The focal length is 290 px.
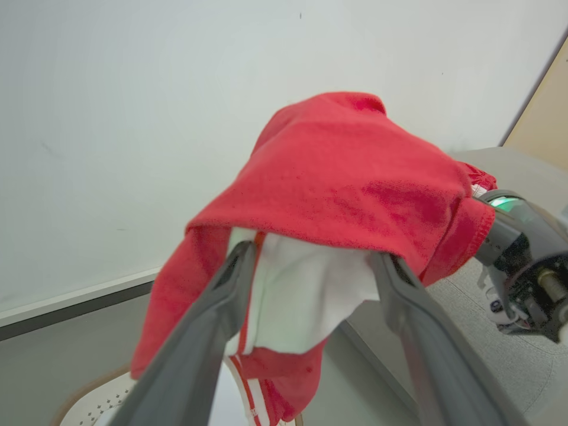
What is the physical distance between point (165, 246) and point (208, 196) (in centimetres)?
14.9

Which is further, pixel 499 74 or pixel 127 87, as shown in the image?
pixel 499 74

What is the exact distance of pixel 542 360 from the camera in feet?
1.15

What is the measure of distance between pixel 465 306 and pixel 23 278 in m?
0.75

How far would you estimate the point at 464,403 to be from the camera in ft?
0.17

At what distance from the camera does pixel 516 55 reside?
3.501 feet

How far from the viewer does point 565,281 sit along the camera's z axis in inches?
4.48

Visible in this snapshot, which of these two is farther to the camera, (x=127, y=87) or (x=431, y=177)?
(x=127, y=87)

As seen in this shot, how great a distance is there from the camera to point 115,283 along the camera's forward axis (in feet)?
2.07

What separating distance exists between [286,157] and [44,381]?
2.254ft

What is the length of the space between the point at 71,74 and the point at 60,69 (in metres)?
0.01

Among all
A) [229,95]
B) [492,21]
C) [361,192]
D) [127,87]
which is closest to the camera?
[361,192]

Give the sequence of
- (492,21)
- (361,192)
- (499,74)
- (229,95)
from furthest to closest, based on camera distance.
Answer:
1. (499,74)
2. (492,21)
3. (229,95)
4. (361,192)

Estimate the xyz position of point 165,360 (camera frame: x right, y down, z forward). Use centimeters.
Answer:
(-2.6, 3.3, 6.3)

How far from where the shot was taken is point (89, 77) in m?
0.42

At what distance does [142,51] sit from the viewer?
44.0 cm

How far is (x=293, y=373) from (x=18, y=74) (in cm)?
49.1

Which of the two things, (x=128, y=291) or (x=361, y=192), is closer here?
(x=361, y=192)

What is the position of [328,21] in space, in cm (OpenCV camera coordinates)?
(8.8, -38.1, 57.5)

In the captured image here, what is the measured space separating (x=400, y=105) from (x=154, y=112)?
2.211ft

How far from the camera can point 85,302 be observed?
2.016 ft

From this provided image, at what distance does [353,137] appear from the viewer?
11.9 centimetres

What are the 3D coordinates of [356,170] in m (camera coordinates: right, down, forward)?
(0.027, -0.016, 0.108)
